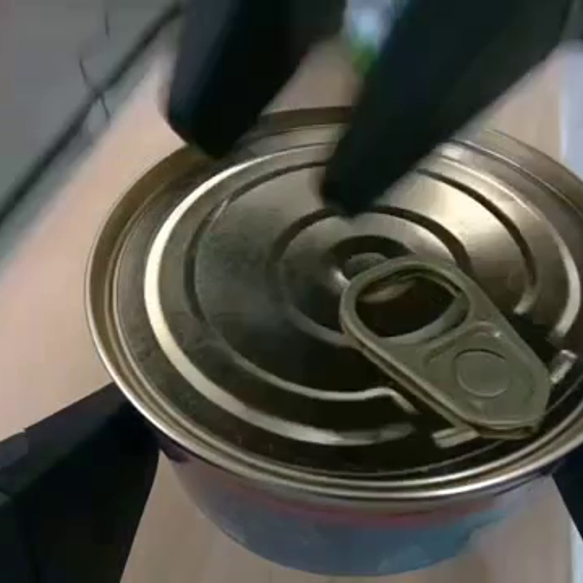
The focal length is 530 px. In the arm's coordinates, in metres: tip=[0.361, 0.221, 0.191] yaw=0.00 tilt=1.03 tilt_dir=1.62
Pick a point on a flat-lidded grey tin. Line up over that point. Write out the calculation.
Flat-lidded grey tin: at (348, 478)
Spot straight below the gripper: (352, 388)
Error right in the image: about -0.002 m
Error up in the image: about -0.030 m
Image right, in the arm's axes = (cos(yaw), sin(yaw)) = (cos(0.00), sin(0.00)) = (1.000, 0.000)
Image up, in the arm's axes = (-sin(yaw), cos(yaw)) = (0.000, 1.000)
Move = error right * image right + error up * image up = -0.002 * (1.000, 0.000) + (-0.030) * (0.000, 1.000) = (-0.002, -0.030) m
New position = tip + move = (0.361, 0.221) + (-0.002, -0.030) = (0.359, 0.191) m
Distance to move = sqrt((-0.002)^2 + (-0.030)^2) = 0.030 m
Lined up to begin with (within 0.02 m)? 0.030 >= 0.02, so no
